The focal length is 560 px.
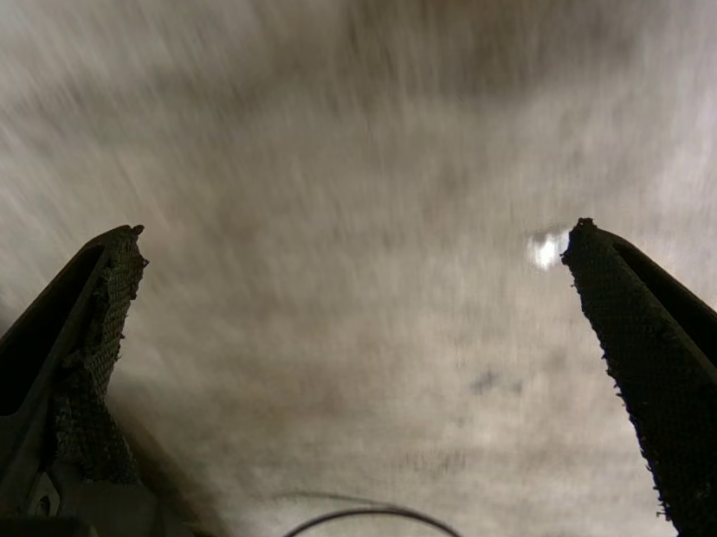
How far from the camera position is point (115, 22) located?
0.173 meters

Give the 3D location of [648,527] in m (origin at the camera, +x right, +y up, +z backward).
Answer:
(0.237, -0.213, -0.486)

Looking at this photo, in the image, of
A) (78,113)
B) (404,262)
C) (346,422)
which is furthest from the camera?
(346,422)

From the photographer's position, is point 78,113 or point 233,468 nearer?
point 78,113

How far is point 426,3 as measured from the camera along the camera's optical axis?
0.550 ft

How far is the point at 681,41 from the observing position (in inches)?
6.88

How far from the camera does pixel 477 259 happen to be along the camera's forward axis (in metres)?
0.255

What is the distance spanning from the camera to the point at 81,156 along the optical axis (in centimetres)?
21.5

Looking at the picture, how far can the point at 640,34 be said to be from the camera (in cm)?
17.4

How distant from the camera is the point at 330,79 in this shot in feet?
0.615

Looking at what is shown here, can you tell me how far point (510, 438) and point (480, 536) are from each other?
21.1 cm

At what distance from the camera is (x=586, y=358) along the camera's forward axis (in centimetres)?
30.7

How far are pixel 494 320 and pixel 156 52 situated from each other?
0.647 feet

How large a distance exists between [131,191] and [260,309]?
9.3 centimetres

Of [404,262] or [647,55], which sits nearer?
[647,55]

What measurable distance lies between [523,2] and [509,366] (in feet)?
0.662

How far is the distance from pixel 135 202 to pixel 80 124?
4.2 cm

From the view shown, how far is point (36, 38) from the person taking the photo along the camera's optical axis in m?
0.177

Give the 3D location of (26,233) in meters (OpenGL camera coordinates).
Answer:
(-0.156, 0.016, -0.251)

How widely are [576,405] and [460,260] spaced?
145mm

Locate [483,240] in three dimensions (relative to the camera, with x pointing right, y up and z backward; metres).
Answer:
(0.053, 0.012, -0.246)

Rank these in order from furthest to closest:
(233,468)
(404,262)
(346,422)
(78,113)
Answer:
(233,468), (346,422), (404,262), (78,113)

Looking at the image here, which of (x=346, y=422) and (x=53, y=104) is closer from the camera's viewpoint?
(x=53, y=104)
